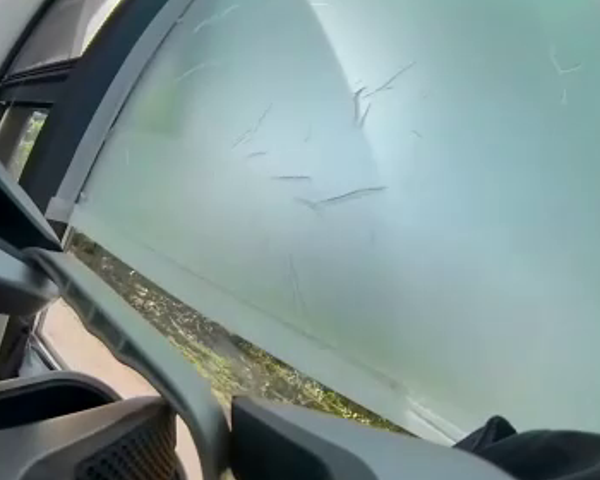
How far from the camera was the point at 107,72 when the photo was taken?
1.287 ft

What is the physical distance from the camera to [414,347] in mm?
311

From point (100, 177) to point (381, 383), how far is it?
61.6 centimetres

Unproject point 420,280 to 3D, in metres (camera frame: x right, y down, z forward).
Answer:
(0.151, 0.046, 0.327)

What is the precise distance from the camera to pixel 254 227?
363mm

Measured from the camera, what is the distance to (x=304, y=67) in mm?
411

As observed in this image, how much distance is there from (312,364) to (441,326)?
0.545 feet

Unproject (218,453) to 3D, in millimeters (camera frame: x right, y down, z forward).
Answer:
(-25, 80, 75)

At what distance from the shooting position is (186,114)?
42.7 cm

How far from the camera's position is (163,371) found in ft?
0.276

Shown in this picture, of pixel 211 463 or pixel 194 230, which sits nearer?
pixel 211 463

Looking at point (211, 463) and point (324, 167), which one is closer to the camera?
point (211, 463)

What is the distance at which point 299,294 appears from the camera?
0.338 meters

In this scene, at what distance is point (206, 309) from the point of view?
347 millimetres

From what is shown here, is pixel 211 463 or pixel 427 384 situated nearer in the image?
pixel 211 463

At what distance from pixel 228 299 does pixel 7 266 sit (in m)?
0.294

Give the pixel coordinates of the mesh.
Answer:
(122,468)

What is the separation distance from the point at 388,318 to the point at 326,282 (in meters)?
0.088
